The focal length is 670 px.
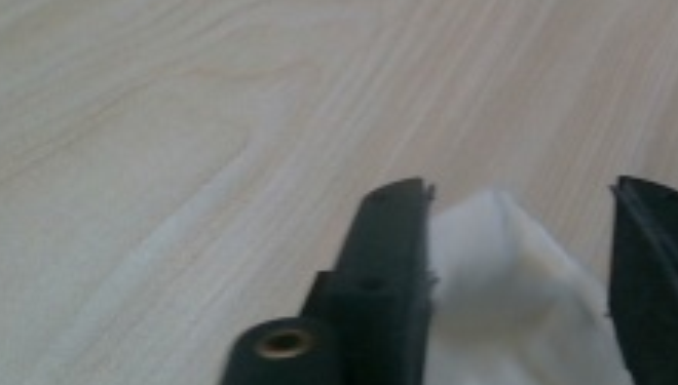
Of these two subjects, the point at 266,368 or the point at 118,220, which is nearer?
the point at 266,368

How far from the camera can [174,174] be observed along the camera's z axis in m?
0.160

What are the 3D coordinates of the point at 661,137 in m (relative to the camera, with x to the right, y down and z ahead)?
(0.109, -0.019, 0.212)

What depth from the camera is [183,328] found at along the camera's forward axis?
14.2 centimetres

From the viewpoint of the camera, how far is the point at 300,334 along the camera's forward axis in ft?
0.237

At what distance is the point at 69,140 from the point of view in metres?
0.159

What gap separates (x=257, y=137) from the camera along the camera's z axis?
0.562ft

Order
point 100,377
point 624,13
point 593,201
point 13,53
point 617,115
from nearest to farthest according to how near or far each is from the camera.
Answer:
point 100,377 < point 13,53 < point 593,201 < point 617,115 < point 624,13

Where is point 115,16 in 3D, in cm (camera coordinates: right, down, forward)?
(-5.5, -4.4, 18.0)

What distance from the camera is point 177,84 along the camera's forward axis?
6.84 inches

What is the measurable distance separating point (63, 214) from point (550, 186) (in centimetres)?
12.3

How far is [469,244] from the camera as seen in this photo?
0.552 ft

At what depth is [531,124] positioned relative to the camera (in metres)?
0.198

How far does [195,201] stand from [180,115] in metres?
0.024

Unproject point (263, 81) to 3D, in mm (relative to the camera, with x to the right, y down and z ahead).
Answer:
(-19, -29, 181)

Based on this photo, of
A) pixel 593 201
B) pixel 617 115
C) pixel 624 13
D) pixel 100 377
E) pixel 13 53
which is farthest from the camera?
pixel 624 13

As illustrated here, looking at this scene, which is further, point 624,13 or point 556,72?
point 624,13

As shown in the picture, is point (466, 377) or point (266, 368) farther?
point (466, 377)

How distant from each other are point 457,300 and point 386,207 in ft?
0.243

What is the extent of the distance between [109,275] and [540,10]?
167 mm

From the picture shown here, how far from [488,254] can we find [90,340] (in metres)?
0.091

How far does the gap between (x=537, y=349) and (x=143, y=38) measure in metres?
0.125

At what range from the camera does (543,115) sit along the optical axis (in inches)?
7.97
